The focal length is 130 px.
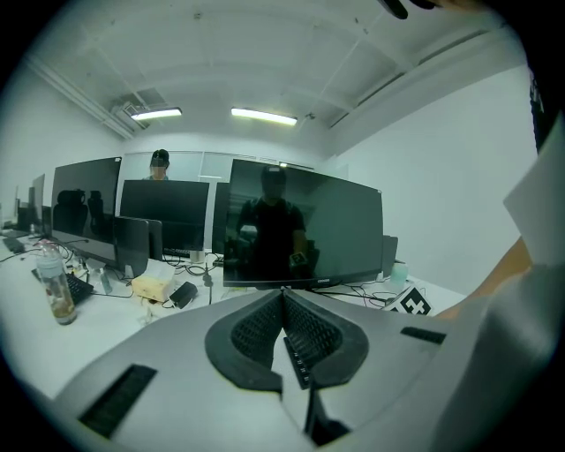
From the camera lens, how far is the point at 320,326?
6.6 centimetres

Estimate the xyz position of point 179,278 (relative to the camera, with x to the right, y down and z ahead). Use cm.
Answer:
(-48.8, 25.3, 51.3)

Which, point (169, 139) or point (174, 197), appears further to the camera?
point (169, 139)

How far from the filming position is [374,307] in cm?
41.4

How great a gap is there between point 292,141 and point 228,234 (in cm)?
365.1

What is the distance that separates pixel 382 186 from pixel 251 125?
3.27 meters

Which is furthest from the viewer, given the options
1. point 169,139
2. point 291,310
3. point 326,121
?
point 326,121

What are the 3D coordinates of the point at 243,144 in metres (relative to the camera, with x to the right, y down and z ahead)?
(-0.980, -1.986, 2.922)

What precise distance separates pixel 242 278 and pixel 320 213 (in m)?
0.32

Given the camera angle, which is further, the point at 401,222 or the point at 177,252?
the point at 401,222

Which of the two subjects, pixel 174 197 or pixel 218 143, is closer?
pixel 174 197

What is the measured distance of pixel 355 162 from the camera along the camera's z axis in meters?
2.35

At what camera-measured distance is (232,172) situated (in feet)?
1.21

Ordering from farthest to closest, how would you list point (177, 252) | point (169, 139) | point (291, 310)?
point (169, 139) > point (177, 252) > point (291, 310)

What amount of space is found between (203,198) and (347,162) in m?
2.90

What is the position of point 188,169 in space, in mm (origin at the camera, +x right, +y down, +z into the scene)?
(-2255, -1314, 2664)

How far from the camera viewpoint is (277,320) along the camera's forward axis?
0.317 ft

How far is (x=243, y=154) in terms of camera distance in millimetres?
2948

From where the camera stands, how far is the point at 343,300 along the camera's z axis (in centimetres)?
47.7

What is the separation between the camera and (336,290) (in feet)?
1.81

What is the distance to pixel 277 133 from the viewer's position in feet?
10.15

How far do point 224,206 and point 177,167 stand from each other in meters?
3.21

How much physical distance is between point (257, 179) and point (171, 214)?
614 millimetres
